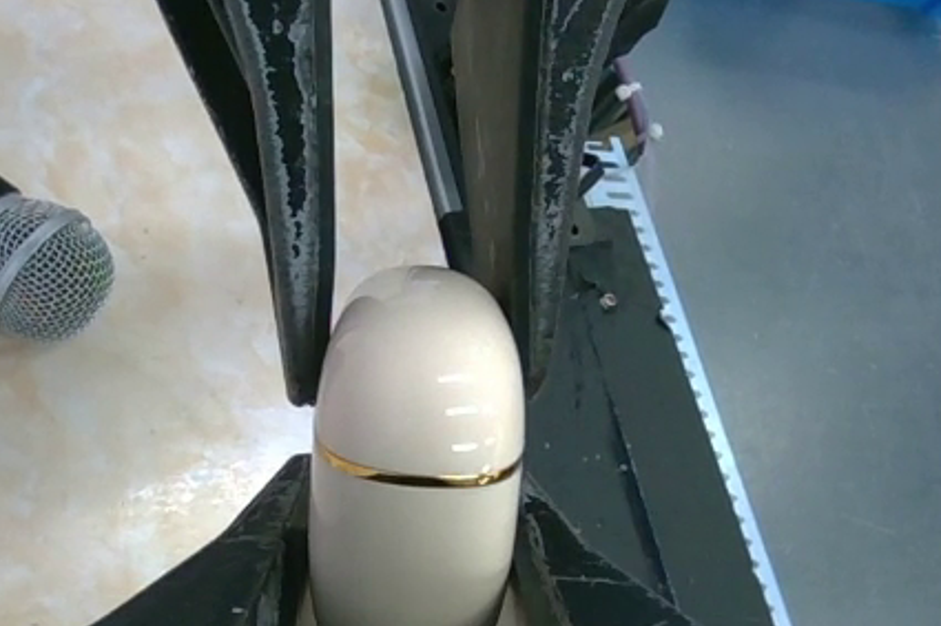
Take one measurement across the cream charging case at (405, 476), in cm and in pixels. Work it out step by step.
Actual span ≈ 2.2 cm
Edge pixels: (310, 469), (519, 485)
Span in pixels = √((519 - 310)² + (485 - 469)²) = 210 px
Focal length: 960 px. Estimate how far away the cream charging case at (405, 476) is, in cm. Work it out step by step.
Depth = focal length × actual span / span in pixels = 960 × 2.2 / 210 = 10.1 cm
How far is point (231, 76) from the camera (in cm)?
14.3
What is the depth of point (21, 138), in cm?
39.6
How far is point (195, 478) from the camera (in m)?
0.364
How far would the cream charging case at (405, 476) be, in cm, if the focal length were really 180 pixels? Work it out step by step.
Depth = focal length × actual span / span in pixels = 180 × 2.2 / 210 = 1.9 cm
